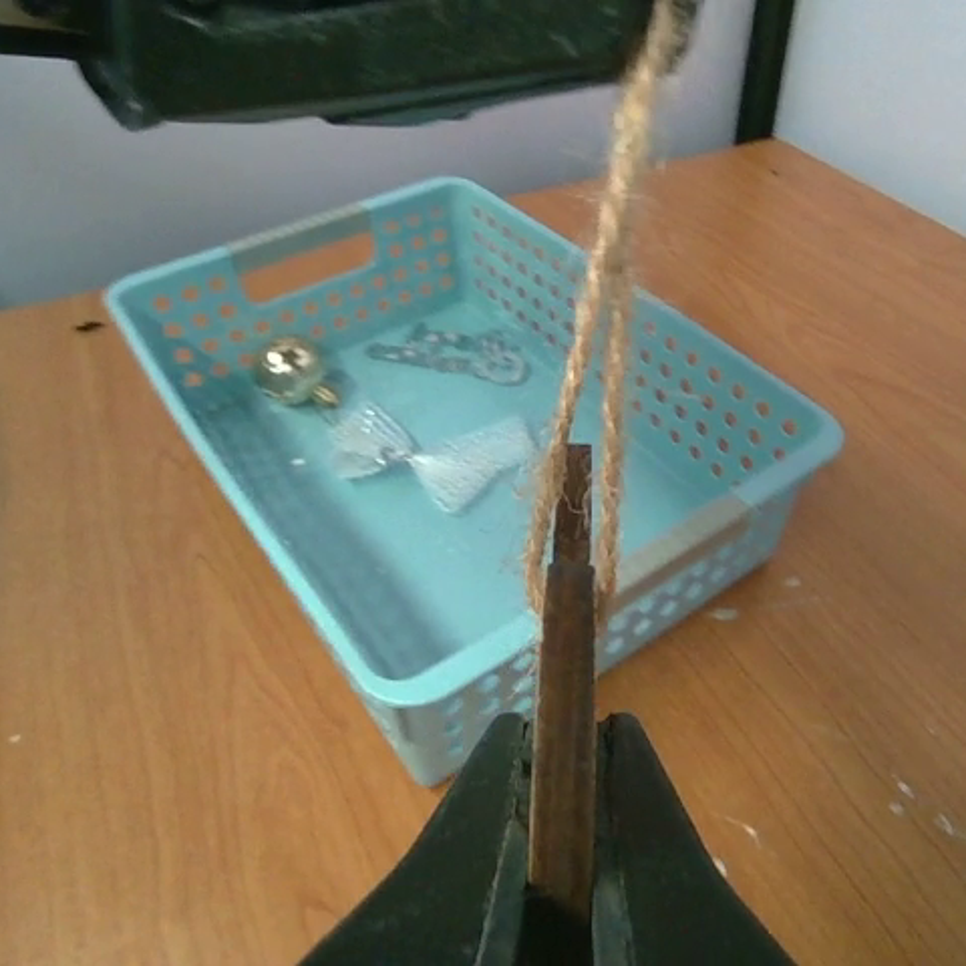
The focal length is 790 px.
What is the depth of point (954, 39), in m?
0.580
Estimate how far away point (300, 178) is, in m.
0.614
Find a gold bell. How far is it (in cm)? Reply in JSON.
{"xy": [288, 363], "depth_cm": 42.7}
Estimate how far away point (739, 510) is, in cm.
27.9
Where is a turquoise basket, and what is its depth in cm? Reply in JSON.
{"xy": [409, 588], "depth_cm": 35.4}
